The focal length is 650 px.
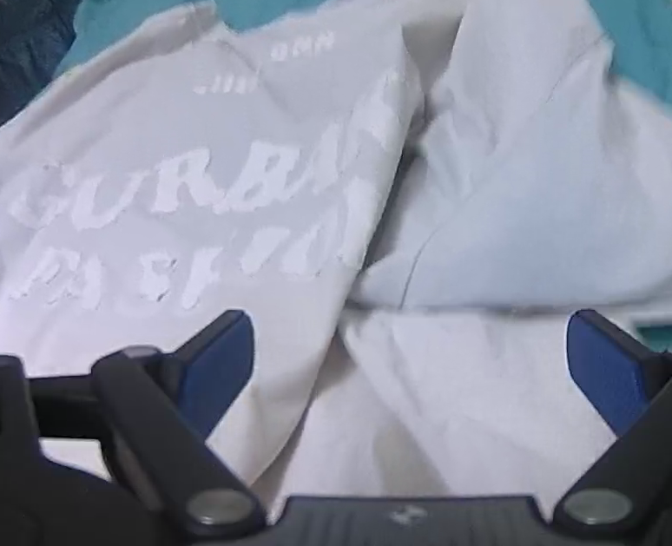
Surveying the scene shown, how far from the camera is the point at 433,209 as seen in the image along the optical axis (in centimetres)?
28.0

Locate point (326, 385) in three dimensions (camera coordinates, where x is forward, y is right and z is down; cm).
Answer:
(24.4, -0.4, 4.3)

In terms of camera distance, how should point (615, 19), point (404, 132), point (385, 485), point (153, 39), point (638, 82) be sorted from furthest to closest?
1. point (153, 39)
2. point (615, 19)
3. point (638, 82)
4. point (404, 132)
5. point (385, 485)

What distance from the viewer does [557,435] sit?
204 mm

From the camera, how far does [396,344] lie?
25.1 centimetres

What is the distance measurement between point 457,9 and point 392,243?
0.191 m

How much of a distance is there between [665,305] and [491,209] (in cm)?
8.1

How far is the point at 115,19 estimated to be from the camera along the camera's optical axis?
63.2 cm

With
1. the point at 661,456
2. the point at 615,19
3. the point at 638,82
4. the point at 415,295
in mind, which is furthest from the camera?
the point at 615,19

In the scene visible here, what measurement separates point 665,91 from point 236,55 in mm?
301

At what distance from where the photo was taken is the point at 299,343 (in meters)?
0.245

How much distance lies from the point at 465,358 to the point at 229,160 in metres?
0.208

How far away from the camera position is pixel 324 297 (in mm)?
256

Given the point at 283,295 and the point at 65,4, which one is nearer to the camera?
the point at 283,295

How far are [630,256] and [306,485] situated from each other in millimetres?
147

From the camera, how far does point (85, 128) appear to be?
445 millimetres

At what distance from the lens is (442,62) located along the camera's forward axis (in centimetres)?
33.7

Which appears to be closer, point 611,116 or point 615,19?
point 611,116

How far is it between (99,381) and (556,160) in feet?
0.746

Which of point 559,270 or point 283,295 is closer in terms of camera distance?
point 559,270

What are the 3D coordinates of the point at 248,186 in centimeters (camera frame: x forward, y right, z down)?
(36.1, -4.9, -4.8)

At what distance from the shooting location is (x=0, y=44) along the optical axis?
0.919 meters

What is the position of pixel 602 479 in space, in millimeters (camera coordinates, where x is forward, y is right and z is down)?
(61, 27, 22)
